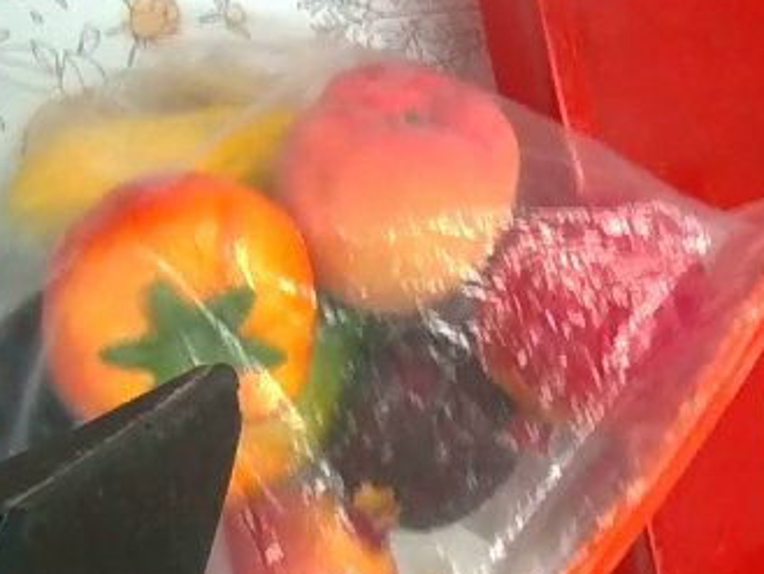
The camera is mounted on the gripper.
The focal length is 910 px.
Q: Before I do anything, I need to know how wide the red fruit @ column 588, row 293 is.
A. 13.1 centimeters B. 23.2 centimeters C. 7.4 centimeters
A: C. 7.4 centimeters
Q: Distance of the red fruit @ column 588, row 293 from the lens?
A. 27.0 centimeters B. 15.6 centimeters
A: A. 27.0 centimeters
